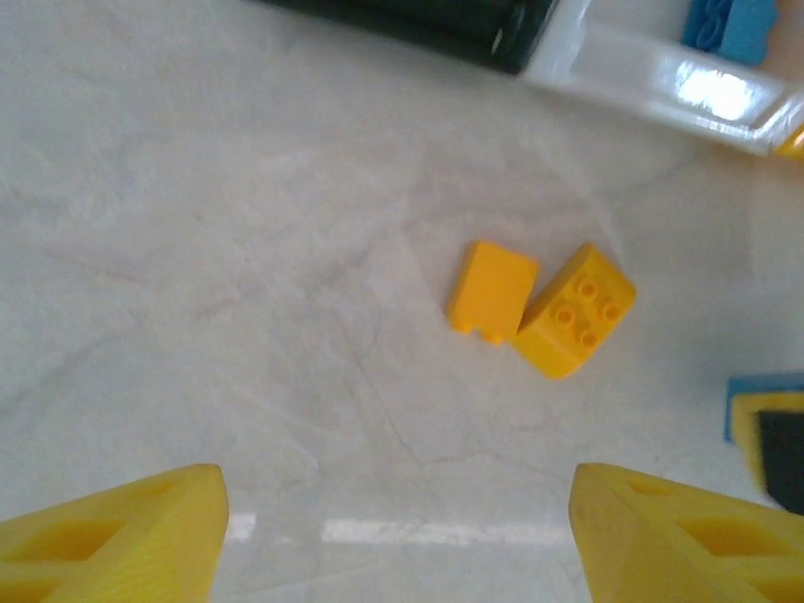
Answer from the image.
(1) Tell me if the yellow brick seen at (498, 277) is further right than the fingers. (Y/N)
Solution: Y
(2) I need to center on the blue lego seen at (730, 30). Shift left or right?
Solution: right
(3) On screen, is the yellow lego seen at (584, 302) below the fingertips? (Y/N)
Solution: N
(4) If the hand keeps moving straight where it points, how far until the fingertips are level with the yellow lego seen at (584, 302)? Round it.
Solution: 13 centimetres
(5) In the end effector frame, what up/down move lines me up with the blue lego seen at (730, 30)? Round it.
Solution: up 9 centimetres
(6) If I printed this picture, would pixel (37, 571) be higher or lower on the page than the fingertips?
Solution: lower
